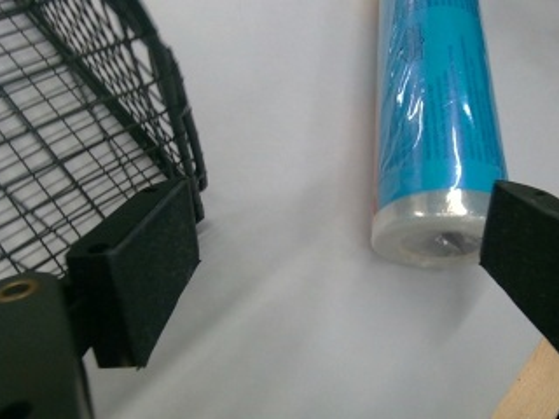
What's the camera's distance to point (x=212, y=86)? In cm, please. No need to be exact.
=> Point (x=212, y=86) sits about 22 cm away.
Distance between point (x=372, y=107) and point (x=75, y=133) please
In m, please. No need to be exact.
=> Roughly 0.16 m in a straight line.
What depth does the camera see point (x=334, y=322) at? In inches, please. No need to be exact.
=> About 7 in.
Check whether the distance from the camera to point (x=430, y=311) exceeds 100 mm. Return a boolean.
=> True
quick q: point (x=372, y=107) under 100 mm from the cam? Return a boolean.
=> False
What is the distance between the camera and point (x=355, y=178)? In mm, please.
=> Its depth is about 202 mm.
